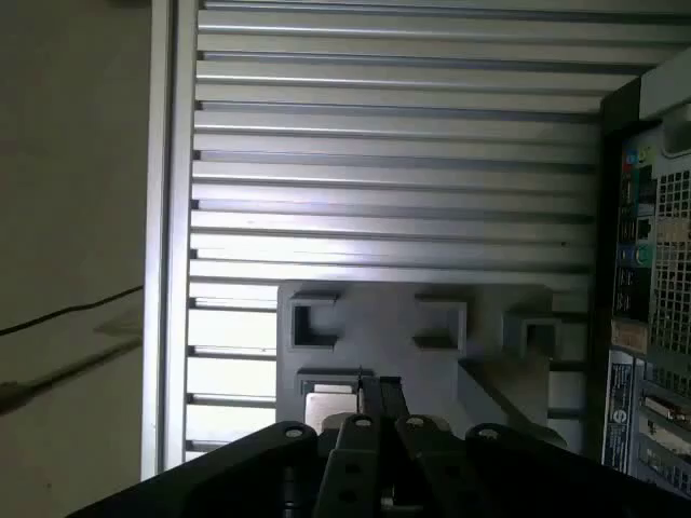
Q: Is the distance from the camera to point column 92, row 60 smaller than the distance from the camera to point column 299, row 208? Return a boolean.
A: false
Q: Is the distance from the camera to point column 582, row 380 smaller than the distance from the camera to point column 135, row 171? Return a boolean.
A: true
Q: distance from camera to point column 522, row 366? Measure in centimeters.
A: 33.8 cm
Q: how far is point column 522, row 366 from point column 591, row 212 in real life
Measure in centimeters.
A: 13.5 cm
